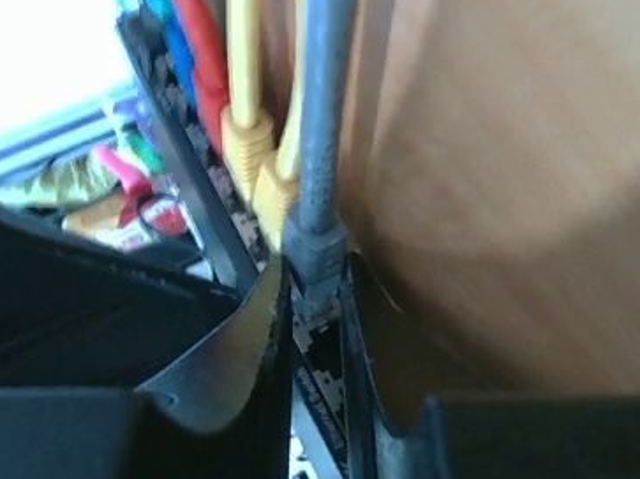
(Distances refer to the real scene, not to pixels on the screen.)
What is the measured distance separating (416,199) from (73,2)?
478 millimetres

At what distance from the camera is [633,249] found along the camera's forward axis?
62mm

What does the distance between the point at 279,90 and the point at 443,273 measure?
6.3cm

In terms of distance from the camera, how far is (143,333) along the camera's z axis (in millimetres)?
186

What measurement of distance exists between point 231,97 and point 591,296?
8.7 centimetres

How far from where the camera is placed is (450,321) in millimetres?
118

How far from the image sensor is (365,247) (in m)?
0.148

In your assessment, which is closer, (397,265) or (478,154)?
(478,154)

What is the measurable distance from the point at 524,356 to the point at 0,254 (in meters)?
0.125

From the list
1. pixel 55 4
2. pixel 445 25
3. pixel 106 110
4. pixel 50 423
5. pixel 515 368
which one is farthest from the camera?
pixel 106 110

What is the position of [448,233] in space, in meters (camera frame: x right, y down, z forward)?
(0.019, -0.001, 0.101)

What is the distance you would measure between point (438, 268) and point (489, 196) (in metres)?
0.031

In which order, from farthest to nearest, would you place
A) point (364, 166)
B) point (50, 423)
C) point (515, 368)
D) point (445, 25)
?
point (364, 166), point (515, 368), point (445, 25), point (50, 423)

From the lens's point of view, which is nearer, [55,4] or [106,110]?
[55,4]

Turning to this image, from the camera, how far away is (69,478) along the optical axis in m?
0.033

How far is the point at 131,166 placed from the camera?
81.6 cm

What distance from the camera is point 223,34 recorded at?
5.79 inches

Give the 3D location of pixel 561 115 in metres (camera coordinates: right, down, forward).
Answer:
(0.023, -0.012, 0.062)

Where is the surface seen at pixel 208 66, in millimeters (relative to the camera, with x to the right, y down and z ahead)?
(-24, -38, 145)

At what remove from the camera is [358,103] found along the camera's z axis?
0.112 meters

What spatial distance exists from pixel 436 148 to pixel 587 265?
0.094 feet

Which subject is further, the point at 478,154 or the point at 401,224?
the point at 401,224

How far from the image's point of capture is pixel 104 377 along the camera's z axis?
7.18 inches
